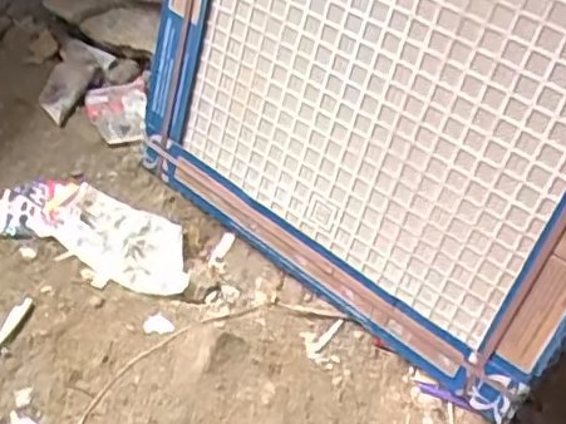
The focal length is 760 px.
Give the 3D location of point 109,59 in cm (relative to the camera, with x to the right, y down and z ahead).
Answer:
(-26.3, -23.2, 116.3)

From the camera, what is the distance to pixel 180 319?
93.5 cm

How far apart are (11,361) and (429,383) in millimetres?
497

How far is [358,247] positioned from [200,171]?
24.7cm

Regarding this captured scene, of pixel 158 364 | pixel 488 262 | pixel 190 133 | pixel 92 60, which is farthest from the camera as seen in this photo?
pixel 92 60

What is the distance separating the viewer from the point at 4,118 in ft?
3.739

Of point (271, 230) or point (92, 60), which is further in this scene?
point (92, 60)

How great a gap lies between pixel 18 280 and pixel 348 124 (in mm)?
465

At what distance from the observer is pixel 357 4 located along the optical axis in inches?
30.74

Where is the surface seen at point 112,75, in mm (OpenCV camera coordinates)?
(-259, -207, 1162)

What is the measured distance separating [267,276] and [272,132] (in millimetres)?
195

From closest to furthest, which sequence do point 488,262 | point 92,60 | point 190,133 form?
point 488,262
point 190,133
point 92,60

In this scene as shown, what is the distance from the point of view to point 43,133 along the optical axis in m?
1.106

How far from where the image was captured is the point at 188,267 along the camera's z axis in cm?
98.2

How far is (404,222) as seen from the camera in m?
0.844

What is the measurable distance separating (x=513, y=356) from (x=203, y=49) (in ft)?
1.657

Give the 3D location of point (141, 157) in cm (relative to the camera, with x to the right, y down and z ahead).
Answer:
(-19.9, -7.6, 107.0)

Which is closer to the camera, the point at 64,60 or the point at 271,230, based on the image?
the point at 271,230

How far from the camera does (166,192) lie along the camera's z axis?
1057 millimetres

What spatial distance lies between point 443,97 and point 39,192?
1.886 ft

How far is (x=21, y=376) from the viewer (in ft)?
2.952

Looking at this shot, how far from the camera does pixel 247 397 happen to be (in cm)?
86.1

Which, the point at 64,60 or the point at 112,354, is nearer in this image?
the point at 112,354
